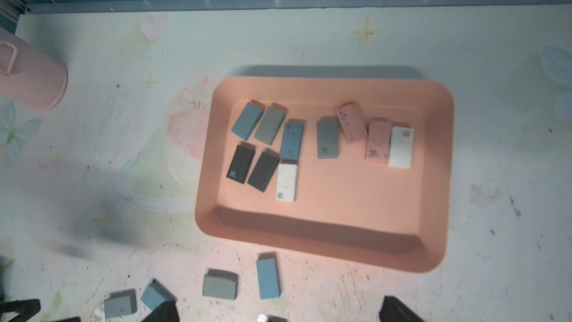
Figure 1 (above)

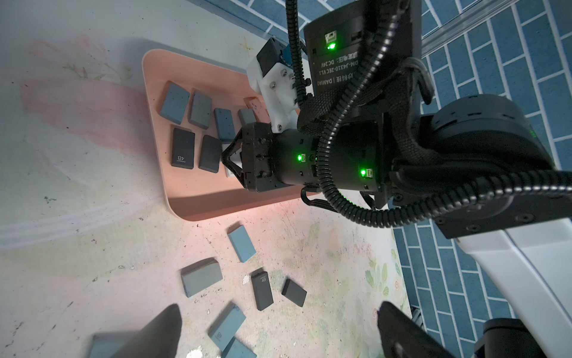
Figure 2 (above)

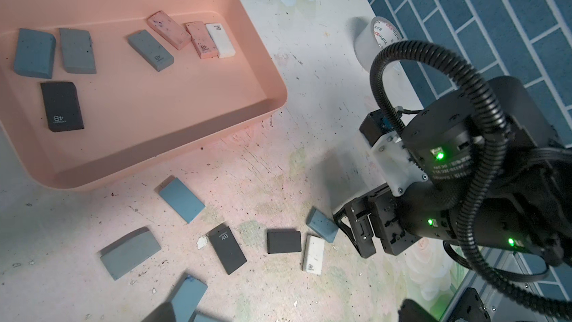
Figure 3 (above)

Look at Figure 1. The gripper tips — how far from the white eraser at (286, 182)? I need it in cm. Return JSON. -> {"estimate_cm": 18.6}
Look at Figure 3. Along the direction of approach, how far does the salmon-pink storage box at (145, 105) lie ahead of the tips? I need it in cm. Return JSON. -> {"estimate_cm": 20.8}
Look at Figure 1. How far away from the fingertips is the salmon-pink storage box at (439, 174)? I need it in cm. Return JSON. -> {"estimate_cm": 23.2}
